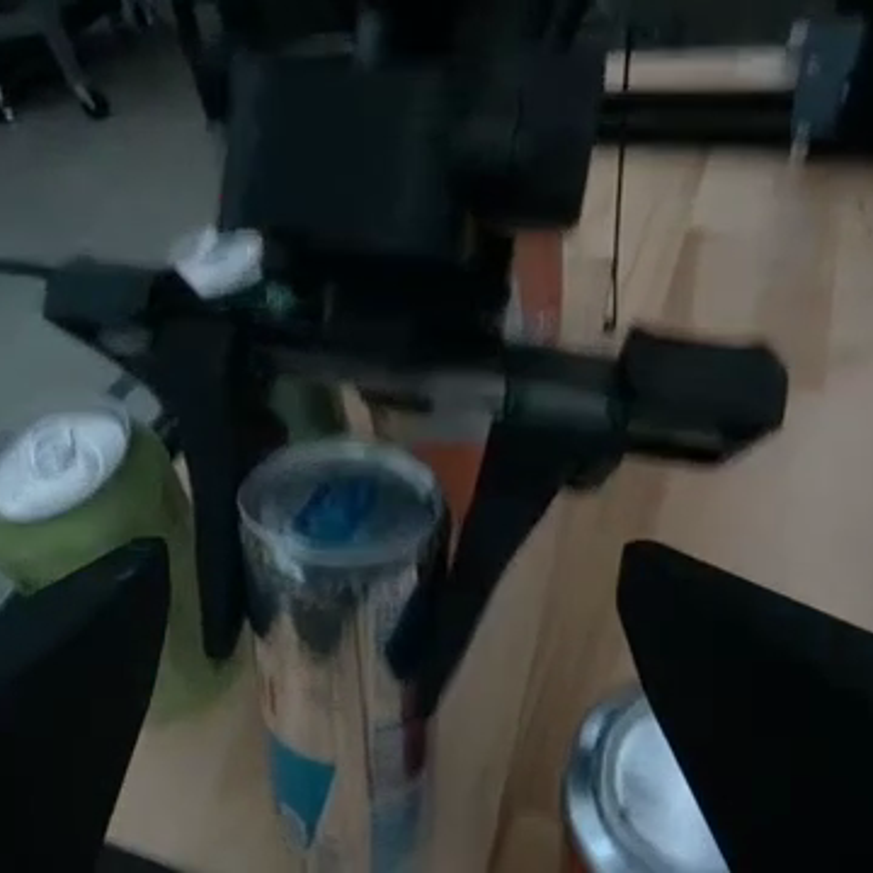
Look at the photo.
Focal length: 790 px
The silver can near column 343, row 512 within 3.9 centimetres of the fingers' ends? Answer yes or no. no
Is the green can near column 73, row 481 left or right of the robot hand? left
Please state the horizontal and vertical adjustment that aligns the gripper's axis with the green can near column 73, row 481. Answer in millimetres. left 90 / down 38
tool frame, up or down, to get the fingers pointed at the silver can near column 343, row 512 down
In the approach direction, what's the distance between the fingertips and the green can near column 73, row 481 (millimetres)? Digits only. 127
